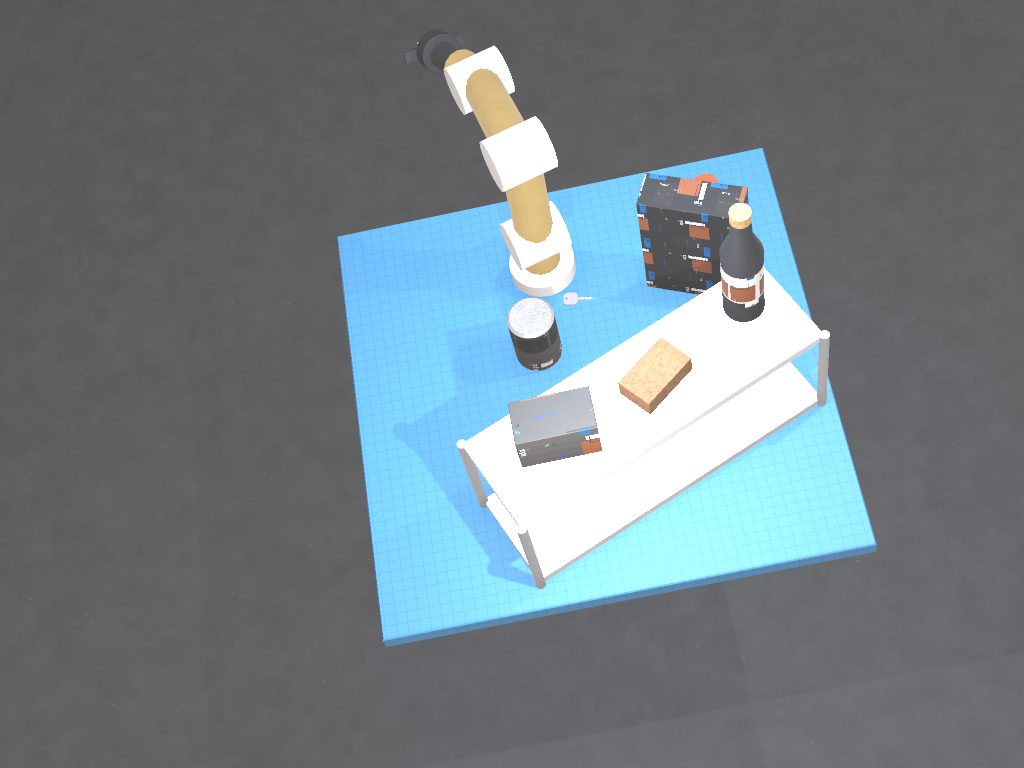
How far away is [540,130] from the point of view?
2.308 metres

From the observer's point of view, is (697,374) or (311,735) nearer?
(697,374)

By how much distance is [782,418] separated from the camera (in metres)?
2.426

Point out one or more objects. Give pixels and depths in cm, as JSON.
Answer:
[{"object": "can", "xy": [534, 333], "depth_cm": 245.0}, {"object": "box", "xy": [554, 427], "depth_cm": 218.0}]

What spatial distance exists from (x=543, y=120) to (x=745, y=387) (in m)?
1.529

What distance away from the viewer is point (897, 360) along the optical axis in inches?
126.47

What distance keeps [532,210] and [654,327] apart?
0.897 feet

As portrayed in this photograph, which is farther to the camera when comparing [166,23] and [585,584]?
[166,23]

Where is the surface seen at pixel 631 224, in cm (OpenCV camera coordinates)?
(19.7, -26.3, 265.4)

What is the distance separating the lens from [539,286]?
2.582 m

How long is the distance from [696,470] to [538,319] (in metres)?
0.333

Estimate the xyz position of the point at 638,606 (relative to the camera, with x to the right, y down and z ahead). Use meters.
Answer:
(0.239, 0.421, 3.041)

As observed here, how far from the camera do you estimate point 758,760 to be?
112.88 inches

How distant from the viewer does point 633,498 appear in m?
2.398

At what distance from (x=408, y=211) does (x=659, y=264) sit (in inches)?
45.70

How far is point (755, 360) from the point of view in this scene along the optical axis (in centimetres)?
226.7

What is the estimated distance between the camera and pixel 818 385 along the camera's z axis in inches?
94.13
